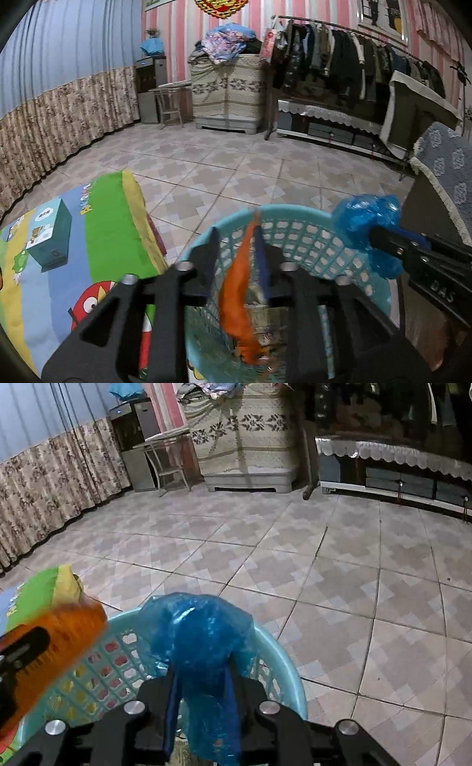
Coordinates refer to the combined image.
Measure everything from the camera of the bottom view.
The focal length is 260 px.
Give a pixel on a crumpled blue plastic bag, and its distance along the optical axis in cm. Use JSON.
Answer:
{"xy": [200, 647], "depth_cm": 10.3}

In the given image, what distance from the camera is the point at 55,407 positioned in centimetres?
175.6

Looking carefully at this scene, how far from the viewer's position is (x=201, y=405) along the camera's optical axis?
1.636 m

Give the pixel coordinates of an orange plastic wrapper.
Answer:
(64, 647)

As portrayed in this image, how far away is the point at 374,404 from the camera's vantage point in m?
1.385

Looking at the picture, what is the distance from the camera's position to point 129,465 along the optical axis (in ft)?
8.378

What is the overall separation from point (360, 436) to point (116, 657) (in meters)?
1.897

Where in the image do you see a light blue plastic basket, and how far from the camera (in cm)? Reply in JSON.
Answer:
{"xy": [123, 647], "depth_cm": 26.6}

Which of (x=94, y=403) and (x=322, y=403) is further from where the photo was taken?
(x=94, y=403)

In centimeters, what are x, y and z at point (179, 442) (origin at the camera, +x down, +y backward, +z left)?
(-130.0, -228.9, 51.4)

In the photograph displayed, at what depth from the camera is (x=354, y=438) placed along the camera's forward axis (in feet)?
4.778

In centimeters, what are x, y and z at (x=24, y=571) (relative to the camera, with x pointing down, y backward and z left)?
(-5.2, -166.1, 174.6)

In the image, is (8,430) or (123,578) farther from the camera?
(8,430)

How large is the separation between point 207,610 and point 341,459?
5.934 feet

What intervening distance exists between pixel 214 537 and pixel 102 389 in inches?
95.03

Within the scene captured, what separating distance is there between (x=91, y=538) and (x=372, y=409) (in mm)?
2401

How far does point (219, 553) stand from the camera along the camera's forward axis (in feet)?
4.290

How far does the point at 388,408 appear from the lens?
1.288 meters

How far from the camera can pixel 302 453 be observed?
5.980 ft

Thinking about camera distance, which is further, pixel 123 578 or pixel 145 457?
pixel 145 457
